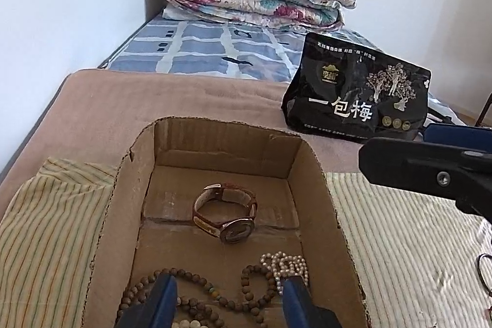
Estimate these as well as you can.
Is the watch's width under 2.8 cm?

no

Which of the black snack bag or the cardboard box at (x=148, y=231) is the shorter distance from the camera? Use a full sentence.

Of the two, the black snack bag and the cardboard box at (x=148, y=231), the one nearest the camera is the cardboard box.

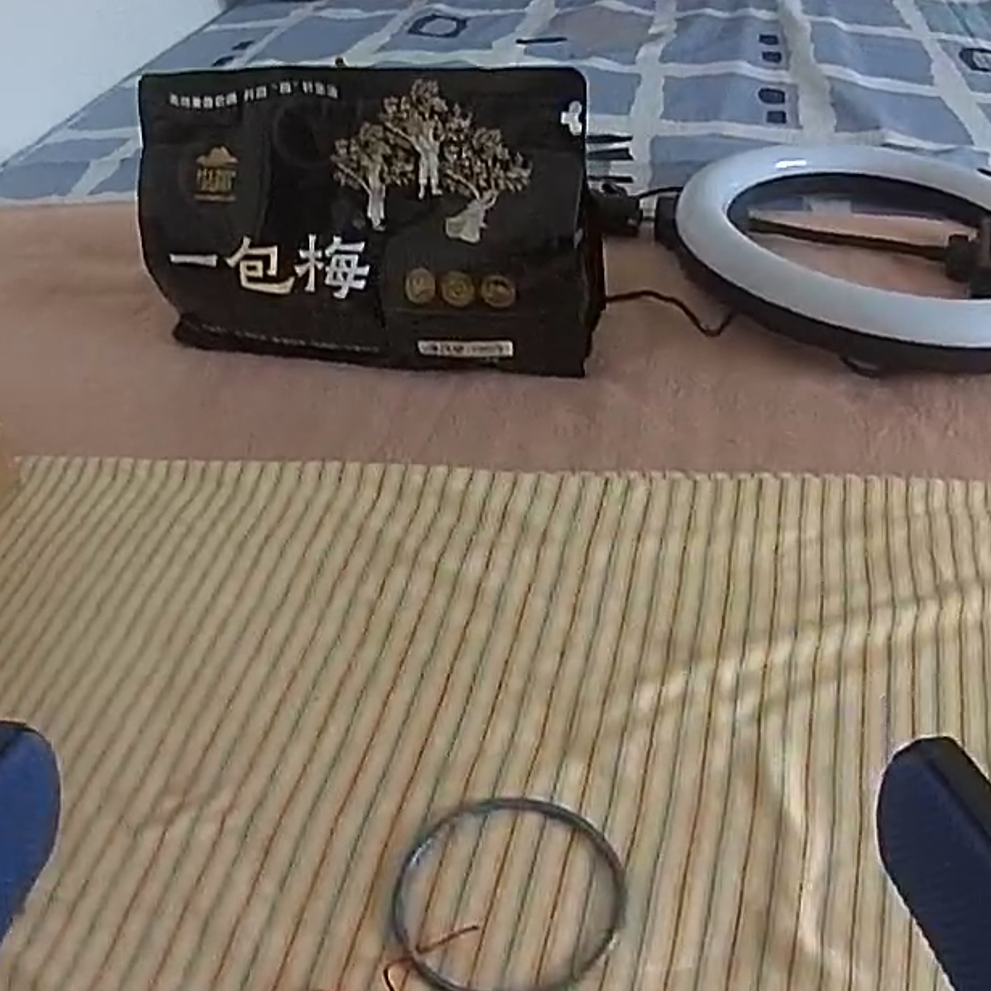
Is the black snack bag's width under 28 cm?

yes

